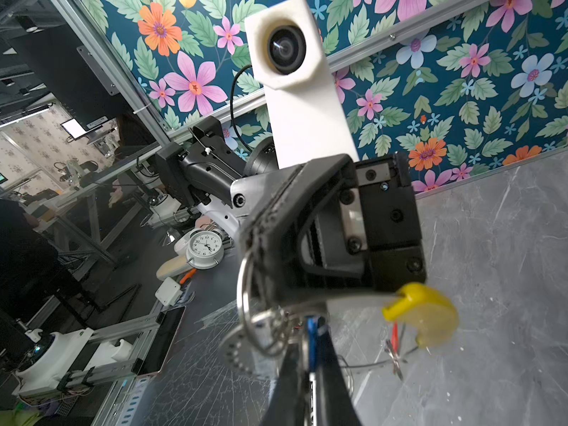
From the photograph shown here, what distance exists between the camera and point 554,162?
20.28 inches

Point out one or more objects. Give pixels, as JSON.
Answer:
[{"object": "blue tag", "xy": [310, 332]}, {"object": "keyring", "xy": [422, 307]}]

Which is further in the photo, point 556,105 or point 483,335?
point 556,105

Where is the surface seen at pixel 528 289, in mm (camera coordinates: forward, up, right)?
(375, -126, 423)

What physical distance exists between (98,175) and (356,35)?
83.4 centimetres

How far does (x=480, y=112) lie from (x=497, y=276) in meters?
0.403

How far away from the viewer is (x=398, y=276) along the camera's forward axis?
0.385ft

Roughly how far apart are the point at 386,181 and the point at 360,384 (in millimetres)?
407

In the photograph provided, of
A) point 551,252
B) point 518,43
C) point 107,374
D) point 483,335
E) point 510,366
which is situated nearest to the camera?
point 510,366

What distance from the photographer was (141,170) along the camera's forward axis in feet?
2.764

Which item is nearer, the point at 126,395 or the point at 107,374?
the point at 126,395

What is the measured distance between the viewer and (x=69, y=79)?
25.98 inches

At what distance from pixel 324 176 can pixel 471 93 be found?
0.689 meters

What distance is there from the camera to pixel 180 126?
65.6cm

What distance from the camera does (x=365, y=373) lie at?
1.355ft

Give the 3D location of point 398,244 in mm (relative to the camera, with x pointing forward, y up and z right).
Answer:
(121, -15, 61)

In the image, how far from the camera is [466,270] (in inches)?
17.56

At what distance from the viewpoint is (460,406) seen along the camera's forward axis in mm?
327
